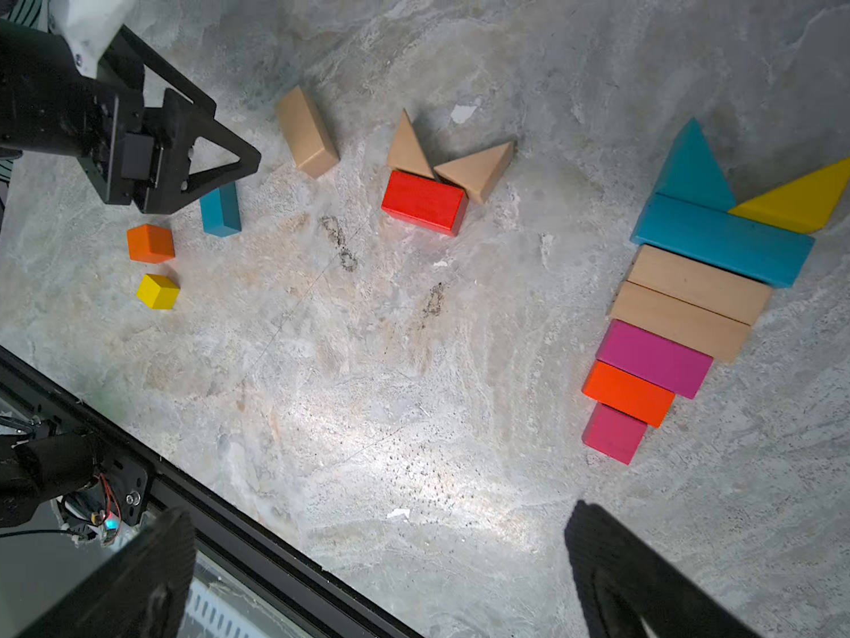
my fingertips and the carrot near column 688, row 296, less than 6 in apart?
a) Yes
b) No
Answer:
b) No
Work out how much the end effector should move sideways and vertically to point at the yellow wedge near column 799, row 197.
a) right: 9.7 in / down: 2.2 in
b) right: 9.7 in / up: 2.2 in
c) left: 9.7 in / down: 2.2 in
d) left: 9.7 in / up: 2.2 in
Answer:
b) right: 9.7 in / up: 2.2 in
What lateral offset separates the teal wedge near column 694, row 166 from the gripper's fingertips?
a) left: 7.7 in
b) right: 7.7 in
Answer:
b) right: 7.7 in
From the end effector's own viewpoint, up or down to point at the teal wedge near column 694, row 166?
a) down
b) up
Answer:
b) up
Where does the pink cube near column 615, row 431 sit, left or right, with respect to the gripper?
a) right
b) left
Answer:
a) right
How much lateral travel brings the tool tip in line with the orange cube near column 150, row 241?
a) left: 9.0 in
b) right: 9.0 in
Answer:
a) left: 9.0 in
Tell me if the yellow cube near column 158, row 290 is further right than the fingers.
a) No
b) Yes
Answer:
a) No
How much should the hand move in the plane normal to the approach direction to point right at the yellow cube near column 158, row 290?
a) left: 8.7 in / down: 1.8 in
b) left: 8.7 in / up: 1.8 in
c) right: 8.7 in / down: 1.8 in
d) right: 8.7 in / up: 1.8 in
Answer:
a) left: 8.7 in / down: 1.8 in
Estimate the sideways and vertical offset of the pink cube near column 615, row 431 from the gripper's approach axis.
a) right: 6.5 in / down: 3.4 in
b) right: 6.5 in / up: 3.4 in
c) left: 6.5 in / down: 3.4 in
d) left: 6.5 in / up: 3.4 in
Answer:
a) right: 6.5 in / down: 3.4 in
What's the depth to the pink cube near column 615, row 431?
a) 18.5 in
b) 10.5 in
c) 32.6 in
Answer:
b) 10.5 in
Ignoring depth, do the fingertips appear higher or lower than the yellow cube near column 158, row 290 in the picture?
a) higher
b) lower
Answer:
b) lower
